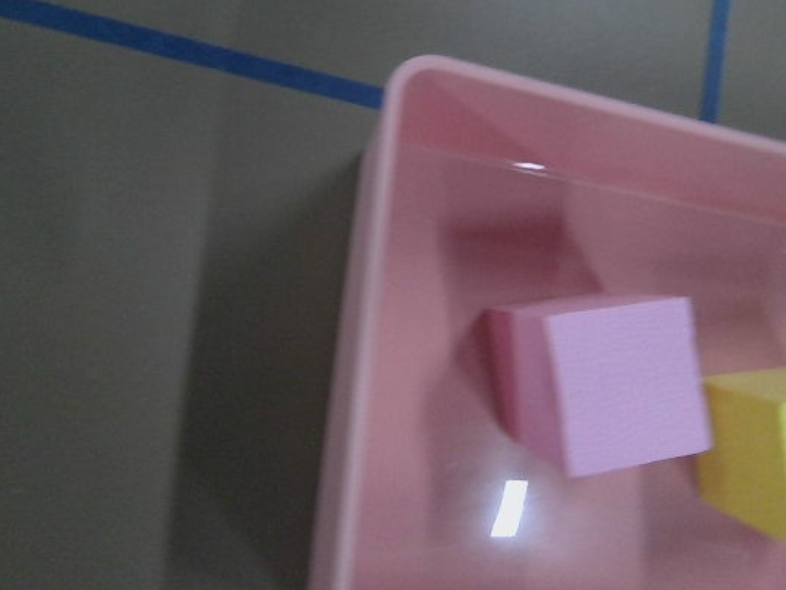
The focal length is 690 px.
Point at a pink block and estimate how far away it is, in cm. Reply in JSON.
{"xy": [598, 389], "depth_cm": 25.9}
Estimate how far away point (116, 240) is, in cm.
27.8
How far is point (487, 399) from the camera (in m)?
0.32
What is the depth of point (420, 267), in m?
0.31
